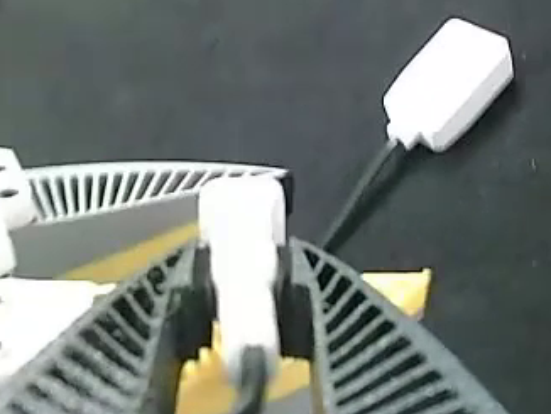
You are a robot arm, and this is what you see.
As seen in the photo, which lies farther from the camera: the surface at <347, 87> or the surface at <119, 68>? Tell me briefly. The surface at <119, 68> is further.
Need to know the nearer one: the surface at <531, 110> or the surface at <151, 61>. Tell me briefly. Closer: the surface at <531, 110>
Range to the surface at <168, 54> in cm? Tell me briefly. 39.6 cm or so.
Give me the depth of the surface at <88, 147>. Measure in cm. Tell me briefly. 38.7 cm or so.
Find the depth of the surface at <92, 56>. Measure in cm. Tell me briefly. That's 41.7 cm.
